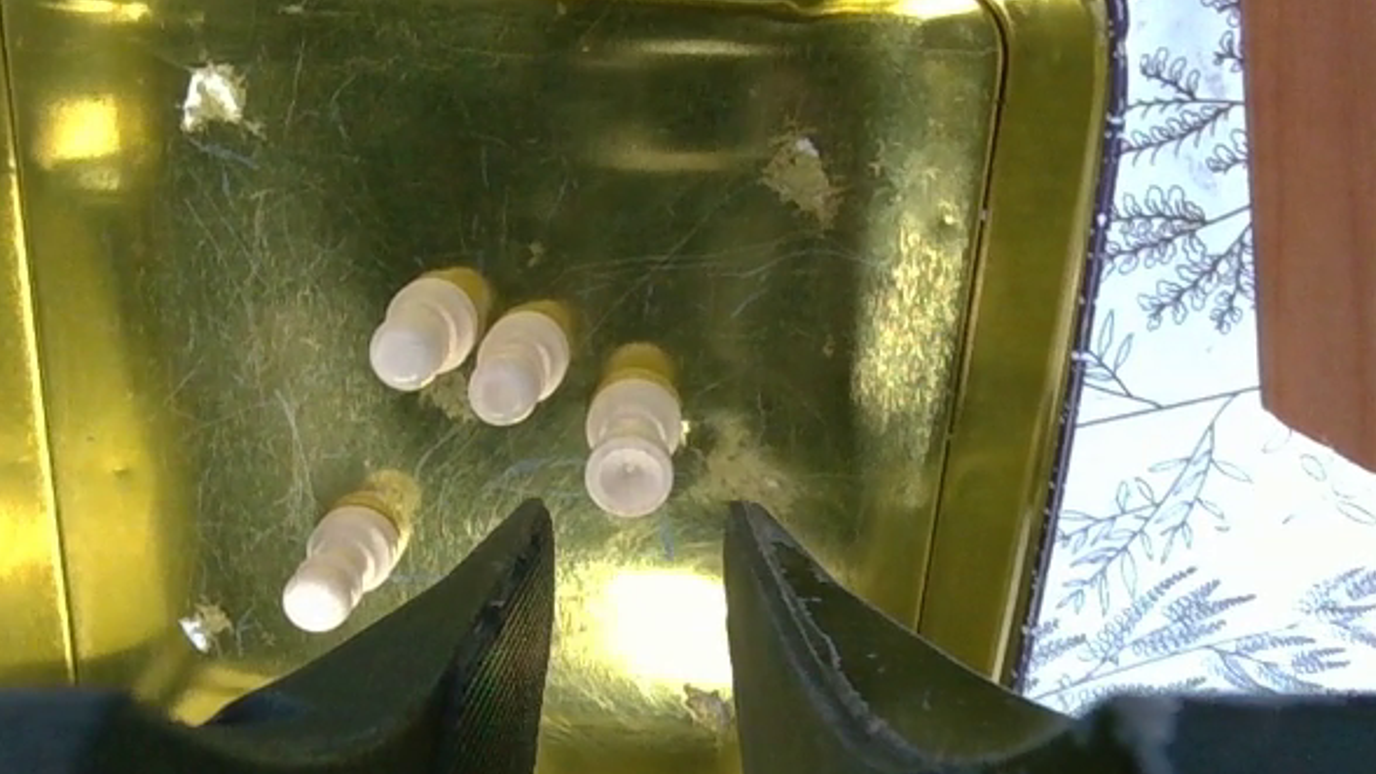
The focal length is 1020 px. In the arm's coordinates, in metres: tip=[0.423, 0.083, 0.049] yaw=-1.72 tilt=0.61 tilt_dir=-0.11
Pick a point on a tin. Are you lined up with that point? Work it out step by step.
Tin: pixel (113, 178)
Spot straight below the gripper: (643, 499)
Offset right in the picture ≈ -0.094 m
Offset up in the picture ≈ 0.049 m
Picture right, in the arm's axes = (cos(yaw), sin(yaw)) = (cos(-1.72), sin(-1.72)) = (-0.149, -0.989)
Picture up, in the arm's axes = (-sin(yaw), cos(yaw)) = (0.989, -0.149)
Move = offset right × picture right + offset up × picture up = -0.094 × (-0.149, -0.989) + 0.049 × (0.989, -0.149) = (0.062, 0.086) m
Target = tip + move = (0.423, 0.083) + (0.062, 0.086) = (0.485, 0.169) m
Length of the move = √(0.062² + 0.086²) = 0.106 m
Lined up (within 0.02 m)? 0.106 ≥ 0.02, so no
